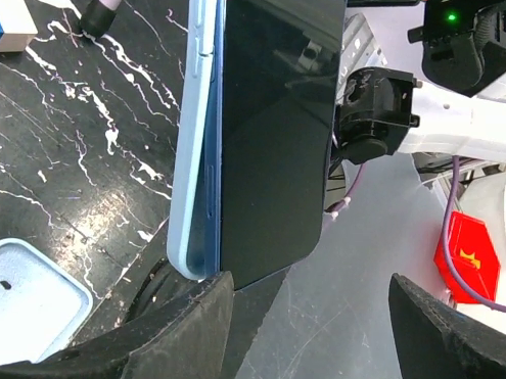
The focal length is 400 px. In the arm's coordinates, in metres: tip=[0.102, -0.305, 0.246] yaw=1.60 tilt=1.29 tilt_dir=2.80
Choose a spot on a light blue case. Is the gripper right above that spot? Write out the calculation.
Light blue case: at (186, 235)
Going straight down, the gripper lands at: (69, 301)
Gap right in the image ≈ -0.032 m (as if seen from straight overhead; perspective puts the point's pixel right of the landing spot)
Gap up in the image ≈ 0.017 m
Image right, in the arm's axes = (cos(yaw), sin(yaw)) = (cos(1.60), sin(1.60)) = (-0.029, 1.000)
Image up, in the arm's axes = (-sin(yaw), cos(yaw)) = (-1.000, -0.029)
Move = gap right · image right + gap up · image up = -0.032 · (-0.029, 1.000) + 0.017 · (-1.000, -0.029) = (-0.016, -0.032) m
Target = tip + move = (0.102, -0.305) + (-0.016, -0.032) = (0.086, -0.337) m
Length of the move = √((-0.016)² + (-0.032)²) = 0.036 m
Lined up (within 0.02 m)? 0.036 ≥ 0.02, so no
